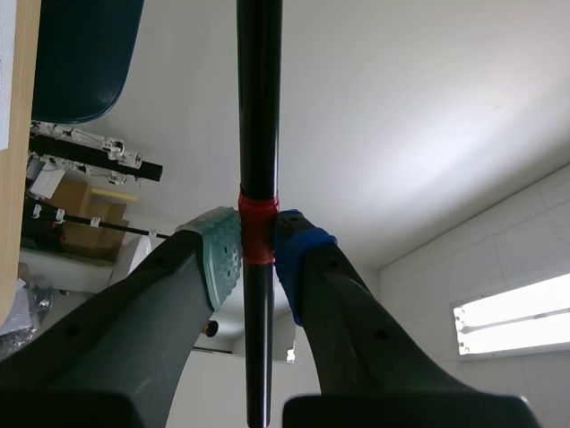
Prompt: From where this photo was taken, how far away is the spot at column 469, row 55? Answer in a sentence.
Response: It's about 1.17 m away.

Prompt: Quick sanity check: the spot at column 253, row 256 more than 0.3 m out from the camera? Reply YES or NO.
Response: NO

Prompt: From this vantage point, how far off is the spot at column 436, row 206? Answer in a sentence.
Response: That's 2.01 m.

